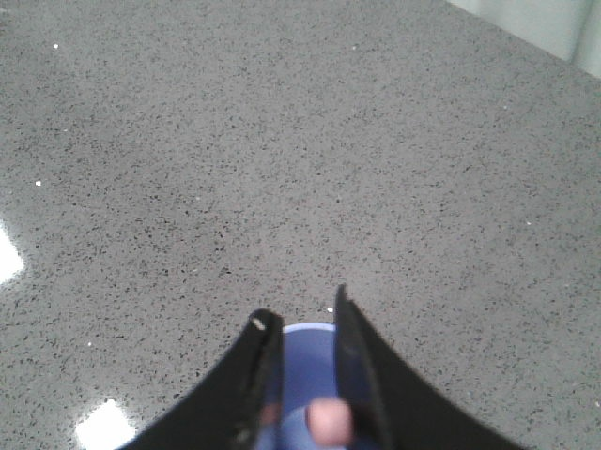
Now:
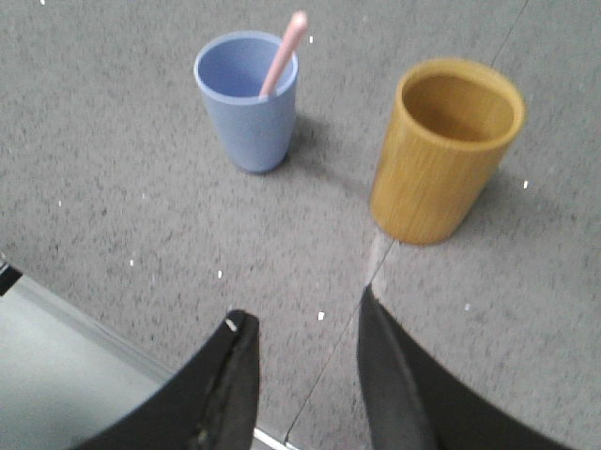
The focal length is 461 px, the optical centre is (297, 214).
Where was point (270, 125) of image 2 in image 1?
out of view
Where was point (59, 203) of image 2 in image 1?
out of view
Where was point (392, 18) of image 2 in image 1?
[574, 237]
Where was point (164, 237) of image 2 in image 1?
out of view
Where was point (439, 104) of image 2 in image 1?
out of view
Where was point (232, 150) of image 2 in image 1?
out of view
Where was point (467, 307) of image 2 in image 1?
out of view
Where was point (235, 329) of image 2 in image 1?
on the gripper
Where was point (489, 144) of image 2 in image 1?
out of view
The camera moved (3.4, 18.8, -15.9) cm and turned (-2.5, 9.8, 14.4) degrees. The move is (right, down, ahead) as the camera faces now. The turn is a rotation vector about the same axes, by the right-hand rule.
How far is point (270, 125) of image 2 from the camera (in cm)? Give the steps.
In image 1: out of view, so can't triangulate
Depth ≈ 36.2 cm
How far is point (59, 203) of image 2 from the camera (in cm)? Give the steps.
In image 1: out of view, so can't triangulate
Depth ≈ 41.3 cm
